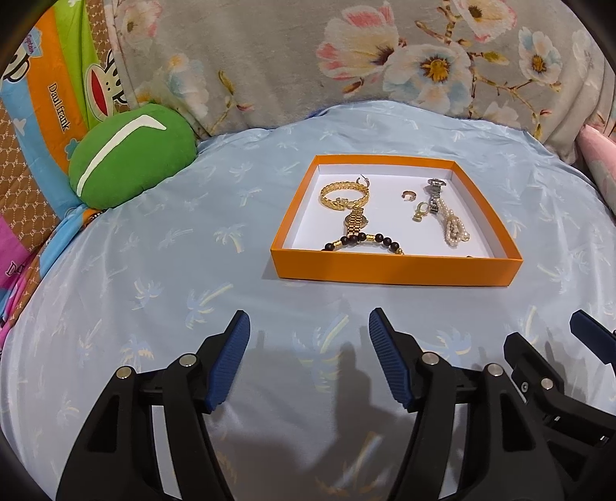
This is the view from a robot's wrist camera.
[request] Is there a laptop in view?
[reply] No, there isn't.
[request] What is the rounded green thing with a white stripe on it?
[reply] It looks like a cushion.
[request] Tell me how far into the scene the spot at (x=190, y=305) sits, measured from the camera. [mm] Tell me briefly.
[reply] Looks like 183 millimetres.
[request] quick check: the cushion at (x=131, y=166) or the spot at (x=139, y=327) closer to cam? Answer in a sentence.
[reply] That's the spot at (x=139, y=327).
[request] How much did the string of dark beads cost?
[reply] The photo can't tell us what the beads cost.
[request] How much farther from the viewer is the spot at (x=424, y=294) than the spot at (x=383, y=316), in mm? Answer in a sentence.
[reply] It's 61 millimetres deeper.
[request] If you measured from the camera, would the bed at (x=193, y=270) or the box at (x=397, y=266) be closer? Answer in a sentence.
[reply] It's the box.
